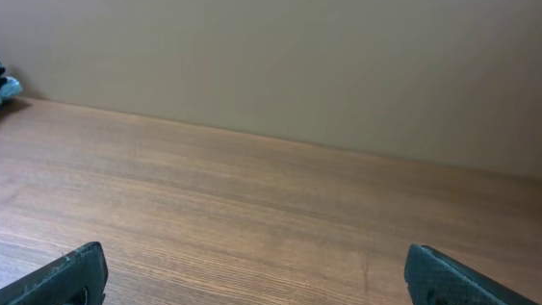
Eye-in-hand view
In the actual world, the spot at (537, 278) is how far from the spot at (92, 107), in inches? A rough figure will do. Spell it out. thirty-two inches
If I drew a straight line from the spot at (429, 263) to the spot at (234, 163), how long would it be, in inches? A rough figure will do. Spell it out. eighteen inches
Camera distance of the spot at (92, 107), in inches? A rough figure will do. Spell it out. twenty-seven inches
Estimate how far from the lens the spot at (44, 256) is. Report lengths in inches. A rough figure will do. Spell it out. twelve inches
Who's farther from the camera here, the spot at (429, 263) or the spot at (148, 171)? the spot at (148, 171)
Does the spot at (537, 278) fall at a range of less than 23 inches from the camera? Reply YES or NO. YES
